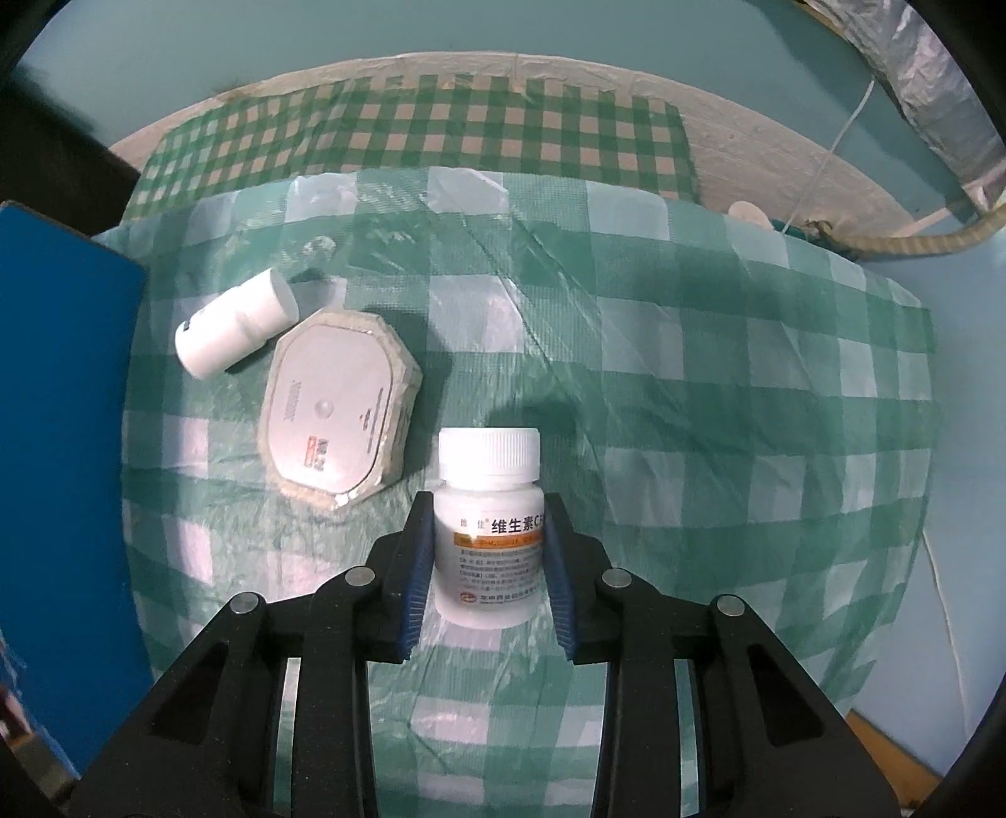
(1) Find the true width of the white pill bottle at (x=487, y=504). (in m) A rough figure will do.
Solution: 0.03
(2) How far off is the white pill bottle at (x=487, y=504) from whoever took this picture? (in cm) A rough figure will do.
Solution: 10
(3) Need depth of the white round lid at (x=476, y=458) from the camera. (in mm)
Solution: 101
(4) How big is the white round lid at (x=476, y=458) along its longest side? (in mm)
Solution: 28
